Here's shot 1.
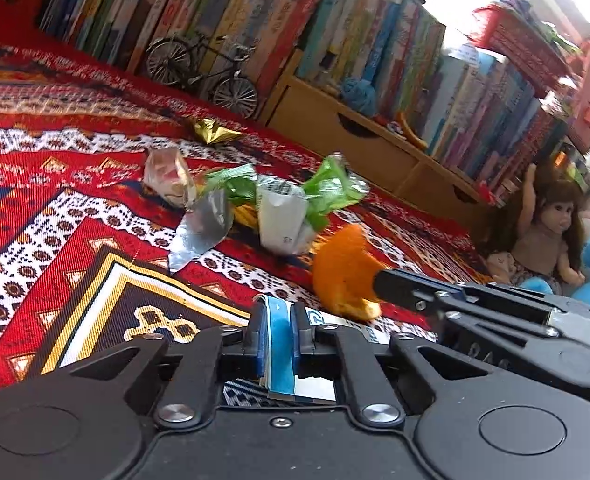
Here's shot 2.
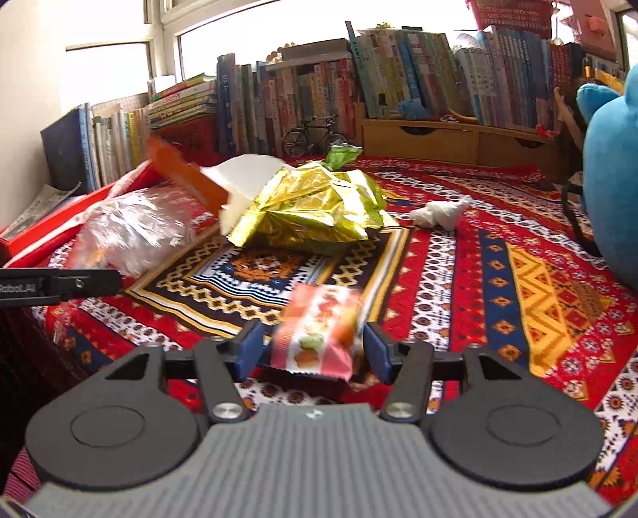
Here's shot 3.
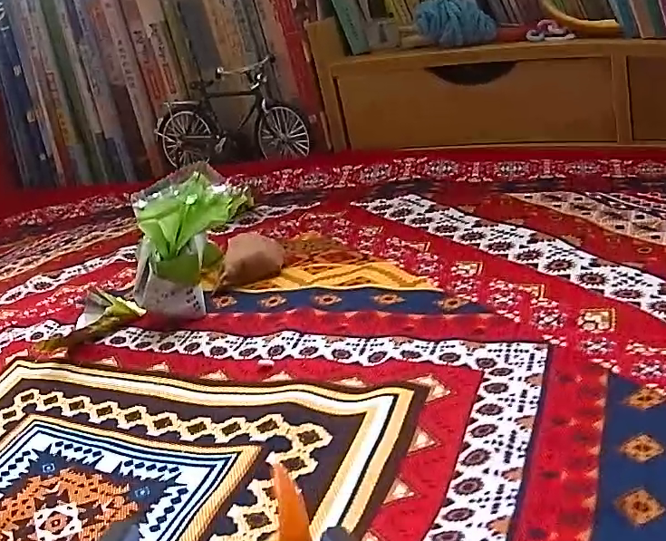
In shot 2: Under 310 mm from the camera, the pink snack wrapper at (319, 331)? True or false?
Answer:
true
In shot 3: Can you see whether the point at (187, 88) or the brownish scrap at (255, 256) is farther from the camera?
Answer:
the point at (187, 88)
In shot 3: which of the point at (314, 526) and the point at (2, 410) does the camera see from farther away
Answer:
the point at (2, 410)
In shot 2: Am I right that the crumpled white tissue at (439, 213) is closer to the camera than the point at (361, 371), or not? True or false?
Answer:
false
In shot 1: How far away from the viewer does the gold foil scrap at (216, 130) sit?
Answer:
338 mm
